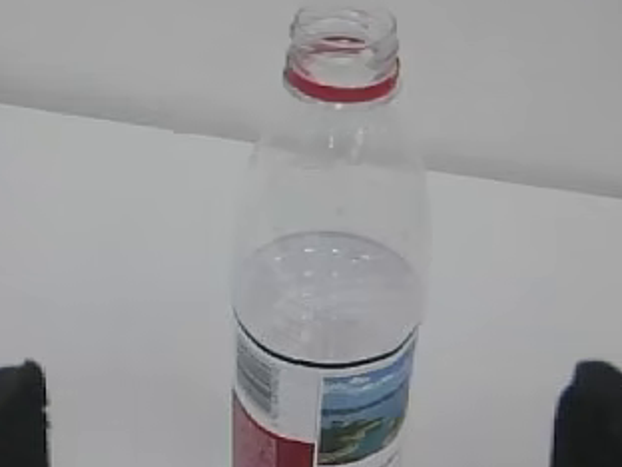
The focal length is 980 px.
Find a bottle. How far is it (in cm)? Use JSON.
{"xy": [333, 210], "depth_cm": 27.9}
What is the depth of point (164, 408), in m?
0.437
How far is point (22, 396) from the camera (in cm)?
10.8
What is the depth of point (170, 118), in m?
0.627
